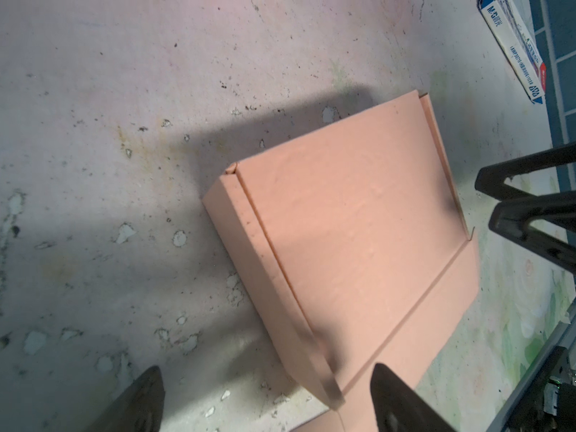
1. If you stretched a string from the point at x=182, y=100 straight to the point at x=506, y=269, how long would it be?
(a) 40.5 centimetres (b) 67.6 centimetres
a
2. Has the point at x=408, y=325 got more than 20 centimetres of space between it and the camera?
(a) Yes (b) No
b
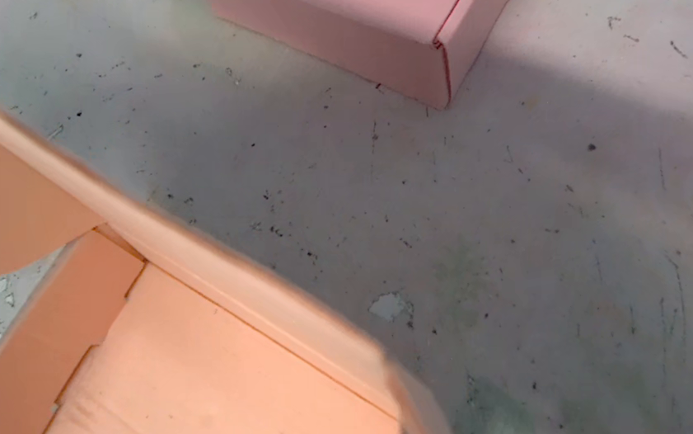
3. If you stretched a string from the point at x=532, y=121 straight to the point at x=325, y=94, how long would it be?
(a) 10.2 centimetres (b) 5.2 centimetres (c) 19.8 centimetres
a
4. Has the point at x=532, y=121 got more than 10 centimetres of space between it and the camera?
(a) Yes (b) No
a
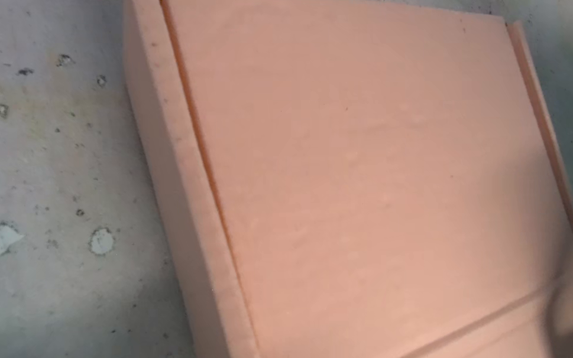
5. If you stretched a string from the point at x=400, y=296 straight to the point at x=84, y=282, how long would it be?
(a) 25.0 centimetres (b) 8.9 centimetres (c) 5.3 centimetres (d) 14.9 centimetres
b
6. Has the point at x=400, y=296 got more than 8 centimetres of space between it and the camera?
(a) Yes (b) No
a
